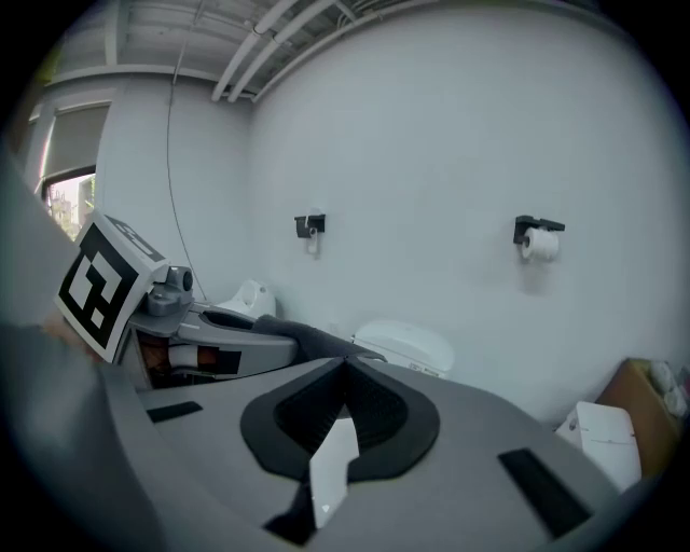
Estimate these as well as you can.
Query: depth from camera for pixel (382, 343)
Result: 55.3 centimetres
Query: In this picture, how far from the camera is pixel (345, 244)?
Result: 89.8 centimetres
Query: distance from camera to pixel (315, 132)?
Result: 83.0 centimetres
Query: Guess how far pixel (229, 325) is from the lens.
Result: 13.8 centimetres
